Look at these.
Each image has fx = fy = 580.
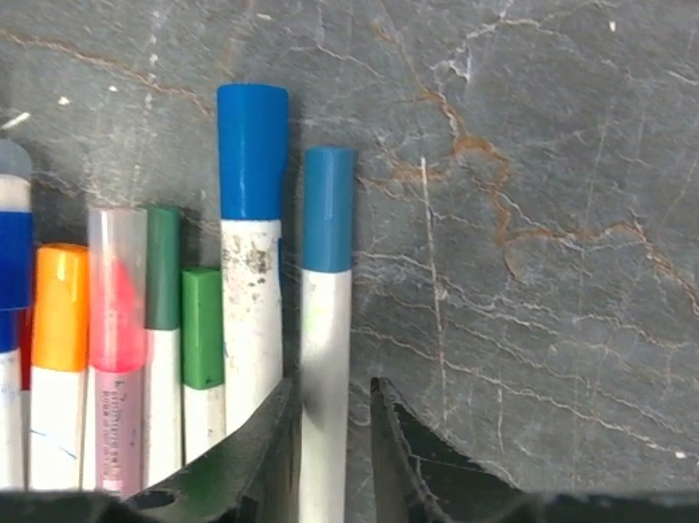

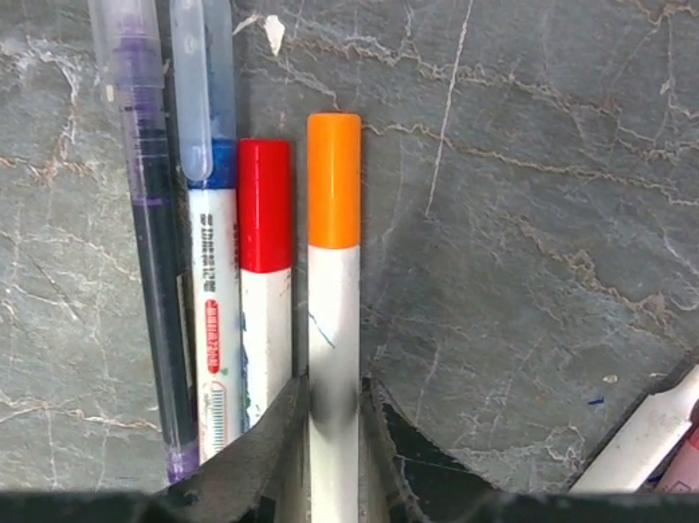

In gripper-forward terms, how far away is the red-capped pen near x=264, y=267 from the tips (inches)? about 0.6 inches
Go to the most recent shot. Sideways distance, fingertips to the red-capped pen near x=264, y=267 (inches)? left: 0.7 inches
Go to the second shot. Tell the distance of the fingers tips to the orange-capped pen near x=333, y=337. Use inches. about 0.6 inches
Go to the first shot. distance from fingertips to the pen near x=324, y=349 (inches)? about 0.4 inches
